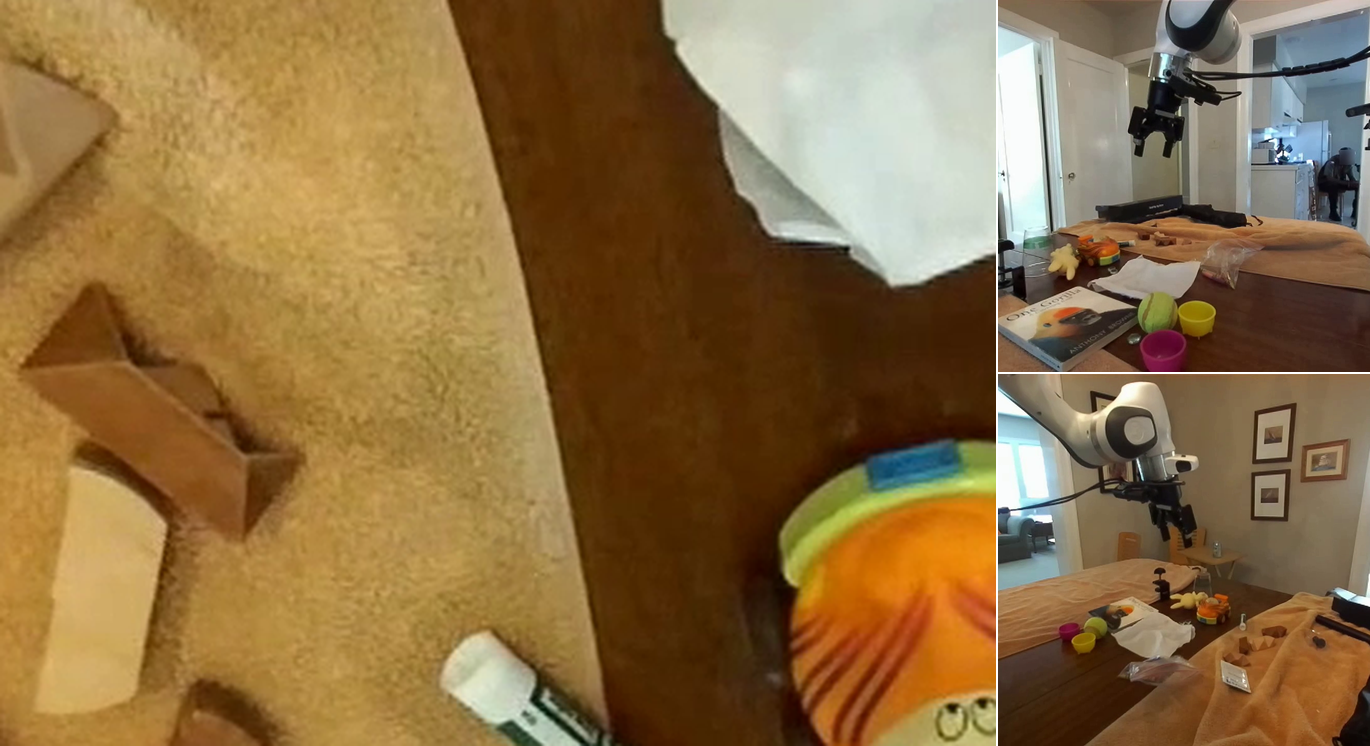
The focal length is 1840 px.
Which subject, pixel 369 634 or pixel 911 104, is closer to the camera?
pixel 911 104

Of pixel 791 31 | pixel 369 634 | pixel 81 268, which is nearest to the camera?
pixel 791 31

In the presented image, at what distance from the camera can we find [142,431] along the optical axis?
423mm

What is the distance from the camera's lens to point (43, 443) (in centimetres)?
44.4

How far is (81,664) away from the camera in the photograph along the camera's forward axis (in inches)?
17.93

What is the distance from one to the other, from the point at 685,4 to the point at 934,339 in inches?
4.01

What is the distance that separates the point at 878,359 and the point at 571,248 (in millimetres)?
78

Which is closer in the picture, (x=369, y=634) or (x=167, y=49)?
(x=167, y=49)

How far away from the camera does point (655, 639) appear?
0.478 meters

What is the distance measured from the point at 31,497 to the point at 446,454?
98 mm

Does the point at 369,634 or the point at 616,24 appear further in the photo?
the point at 369,634

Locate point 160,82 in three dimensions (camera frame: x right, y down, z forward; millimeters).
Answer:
(-67, -58, 392)

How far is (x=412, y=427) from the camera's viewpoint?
0.441 metres

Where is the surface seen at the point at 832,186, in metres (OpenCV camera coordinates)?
(0.071, -0.040, 0.393)

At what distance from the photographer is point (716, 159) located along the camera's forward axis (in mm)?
411

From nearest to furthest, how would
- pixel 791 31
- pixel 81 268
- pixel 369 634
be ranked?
pixel 791 31
pixel 81 268
pixel 369 634

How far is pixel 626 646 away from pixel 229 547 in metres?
0.104

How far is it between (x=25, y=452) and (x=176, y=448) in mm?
43

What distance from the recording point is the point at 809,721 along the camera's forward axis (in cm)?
46.1

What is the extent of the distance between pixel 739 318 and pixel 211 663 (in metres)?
0.166

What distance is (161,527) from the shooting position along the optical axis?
43.3 centimetres

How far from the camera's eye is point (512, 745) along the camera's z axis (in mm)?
495

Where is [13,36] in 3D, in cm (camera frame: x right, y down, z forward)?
(-9.3, -6.5, 38.4)
